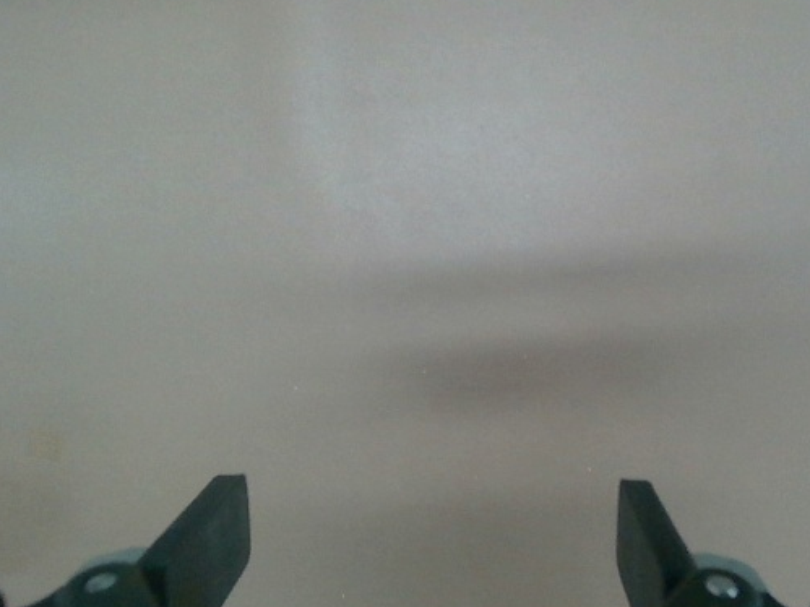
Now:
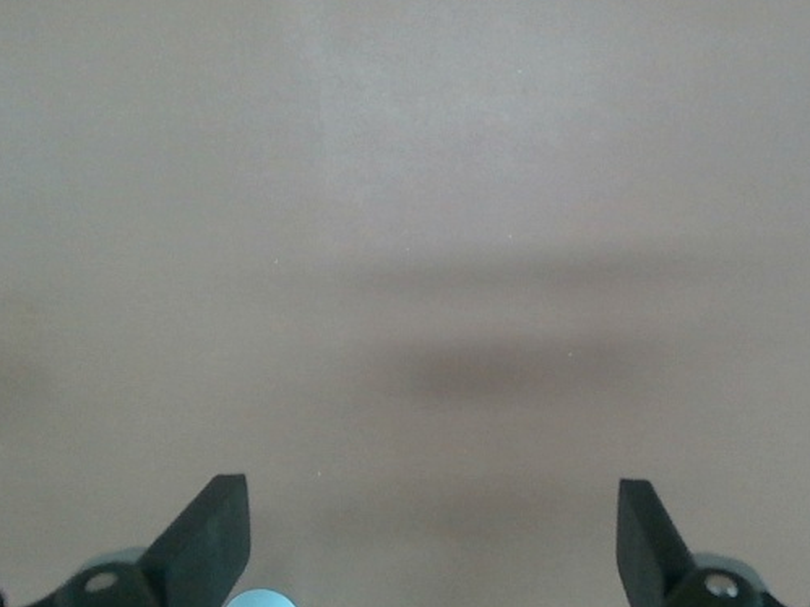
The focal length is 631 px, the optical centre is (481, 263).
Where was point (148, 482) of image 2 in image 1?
out of view
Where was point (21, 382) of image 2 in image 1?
[48, 513]
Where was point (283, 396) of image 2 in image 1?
[306, 520]
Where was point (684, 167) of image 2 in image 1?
[696, 282]
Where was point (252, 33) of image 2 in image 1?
[268, 170]
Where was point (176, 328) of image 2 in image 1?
[199, 456]
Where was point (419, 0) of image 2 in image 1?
[429, 132]
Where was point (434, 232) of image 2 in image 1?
[451, 355]
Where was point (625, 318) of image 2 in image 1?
[645, 432]
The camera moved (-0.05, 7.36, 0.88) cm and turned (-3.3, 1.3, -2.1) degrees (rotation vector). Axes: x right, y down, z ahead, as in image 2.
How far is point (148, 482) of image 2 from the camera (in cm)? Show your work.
Match in image 1: out of view, so can't triangulate
Depth by eye ~ 58.0 cm
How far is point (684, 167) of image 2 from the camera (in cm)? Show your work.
Match in image 1: (696, 282)
Lens distortion: small
Corrected for the turn = (696, 282) rotated by (3.3, -1.3, 2.1) degrees = (680, 253)
Shift in y = 253 - 167 = 86 px
Pixels from centre = 253 - 263 = -10 px
Depth = (focal length * move down - pixels from centre * move ahead) / shift = (631 * 7.36 - (-10) * 0.88) / 86 = (4644.16 - (-8.8)) / 86 = 4652.96 / 86 = 54.1 cm
